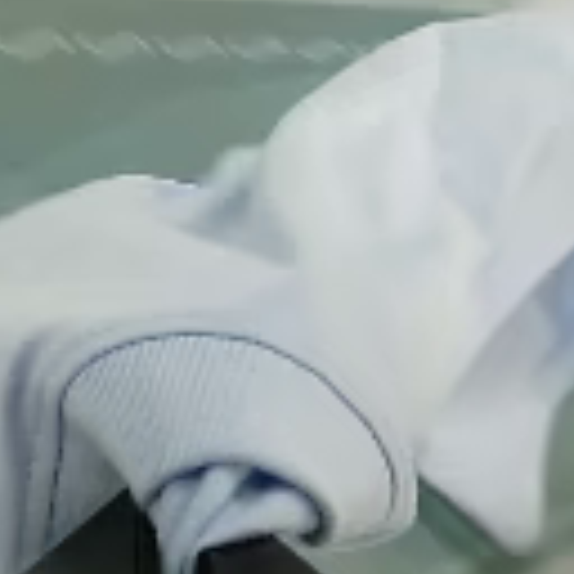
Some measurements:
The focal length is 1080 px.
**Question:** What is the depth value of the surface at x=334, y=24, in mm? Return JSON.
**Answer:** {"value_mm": 470}

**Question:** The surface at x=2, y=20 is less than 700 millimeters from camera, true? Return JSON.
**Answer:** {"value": true}

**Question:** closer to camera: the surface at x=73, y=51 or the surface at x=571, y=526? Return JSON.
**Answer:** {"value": "surface at x=73, y=51"}

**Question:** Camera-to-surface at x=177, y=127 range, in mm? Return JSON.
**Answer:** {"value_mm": 407}

